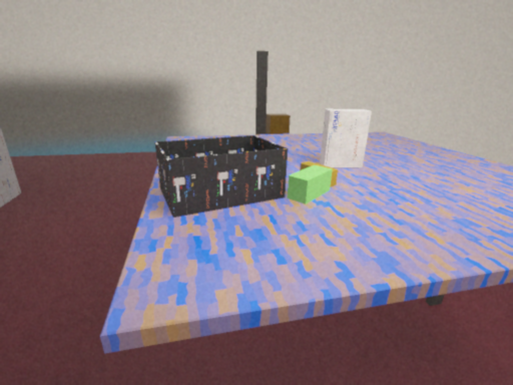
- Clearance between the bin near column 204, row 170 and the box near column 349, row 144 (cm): 24.7
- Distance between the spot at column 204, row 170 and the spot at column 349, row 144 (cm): 52.5
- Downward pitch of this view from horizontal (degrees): 22
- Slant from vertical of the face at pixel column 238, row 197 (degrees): 0
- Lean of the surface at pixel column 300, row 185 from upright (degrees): 0
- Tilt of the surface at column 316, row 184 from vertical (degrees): 0
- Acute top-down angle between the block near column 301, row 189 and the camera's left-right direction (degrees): 50
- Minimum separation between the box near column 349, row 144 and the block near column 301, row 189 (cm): 18.4
